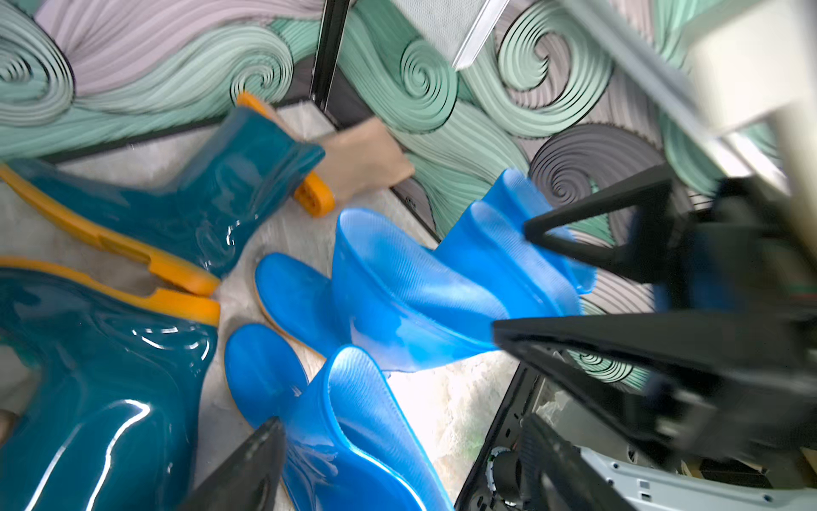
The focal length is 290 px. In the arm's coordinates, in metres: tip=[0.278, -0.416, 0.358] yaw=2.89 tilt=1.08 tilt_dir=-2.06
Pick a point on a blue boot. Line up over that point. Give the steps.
Blue boot: pixel (367, 469)
Going straight down, the gripper lands at: (346, 435)
Gap right in the image ≈ 0.016 m
Gap up in the image ≈ -0.014 m
Image right, in the arm's axes = (cos(yaw), sin(yaw)) = (cos(2.89), sin(2.89)) = (-0.969, 0.249)
Image up, in the arm's axes = (-sin(yaw), cos(yaw)) = (-0.249, -0.969)
Move = gap right * image right + gap up * image up = 0.016 * (-0.969, 0.249) + (-0.014) * (-0.249, -0.969) = (-0.012, 0.018) m
Target = tip + move = (0.278, -0.416) + (-0.012, 0.018) = (0.266, -0.398) m
Distance to move = sqrt((-0.012)^2 + 0.018^2) = 0.022 m
Lined up already (within 0.02 m)? 0.022 >= 0.02, so no
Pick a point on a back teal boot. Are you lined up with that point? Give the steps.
Back teal boot: pixel (98, 449)
Going straight down, the gripper lands at: (346, 435)
Gap right in the image ≈ -0.173 m
Gap up in the image ≈ -0.003 m
Image right, in the arm's axes = (cos(yaw), sin(yaw)) = (cos(2.89), sin(2.89)) = (-0.969, 0.249)
Image up, in the arm's axes = (-sin(yaw), cos(yaw)) = (-0.249, -0.969)
Move = gap right * image right + gap up * image up = -0.173 * (-0.969, 0.249) + (-0.003) * (-0.249, -0.969) = (0.168, -0.040) m
Target = tip + move = (0.278, -0.416) + (0.168, -0.040) = (0.446, -0.456) m
Distance to move = sqrt(0.168^2 + (-0.040)^2) = 0.173 m
Lined up (within 0.02 m)? 0.173 >= 0.02, so no
